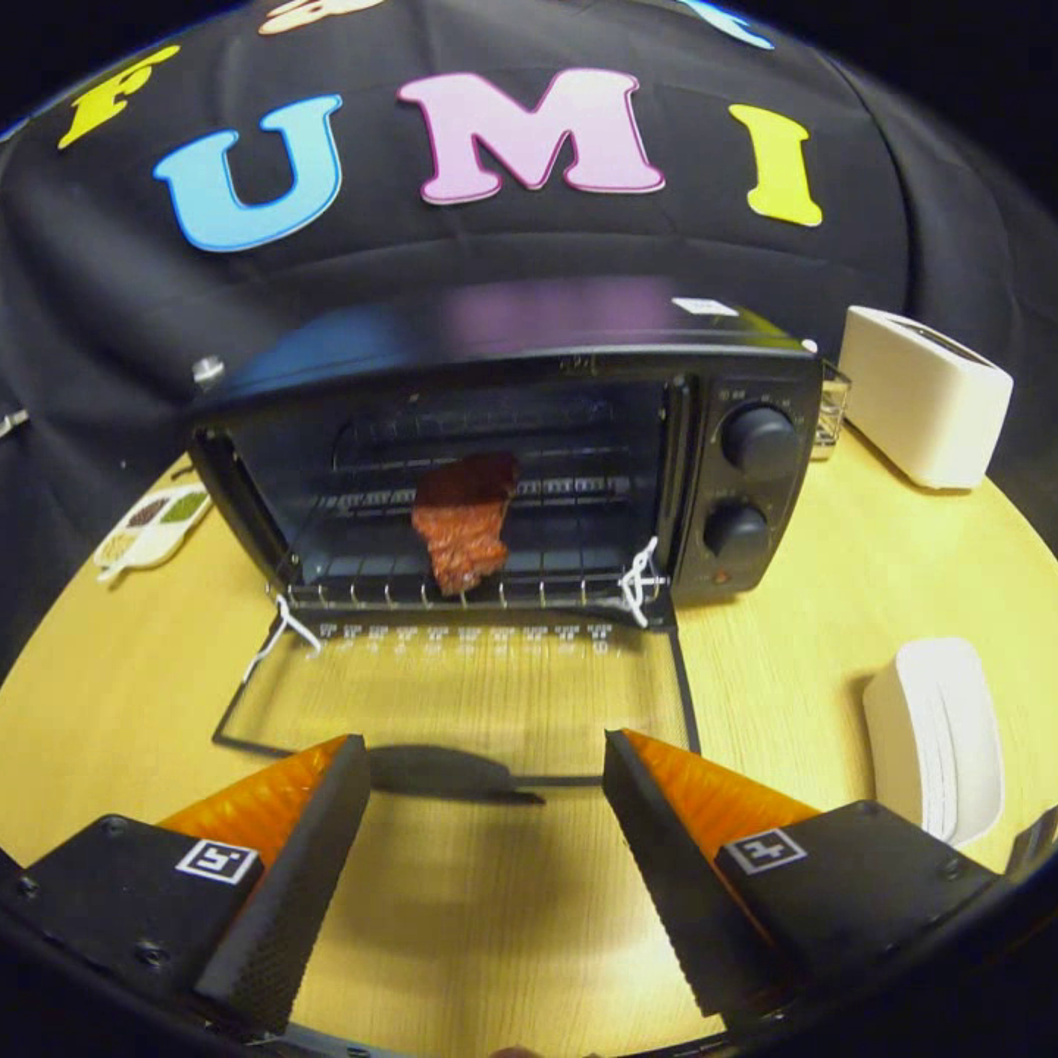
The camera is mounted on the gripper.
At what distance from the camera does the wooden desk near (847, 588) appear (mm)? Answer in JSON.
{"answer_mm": 276}

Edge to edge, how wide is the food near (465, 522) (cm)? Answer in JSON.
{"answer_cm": 5.3}

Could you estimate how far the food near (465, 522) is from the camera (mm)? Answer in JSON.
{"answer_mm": 270}

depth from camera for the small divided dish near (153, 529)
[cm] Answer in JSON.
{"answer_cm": 47.2}

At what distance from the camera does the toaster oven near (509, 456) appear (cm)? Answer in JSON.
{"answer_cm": 32.9}

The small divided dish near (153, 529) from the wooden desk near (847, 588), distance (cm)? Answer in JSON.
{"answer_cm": 68.2}

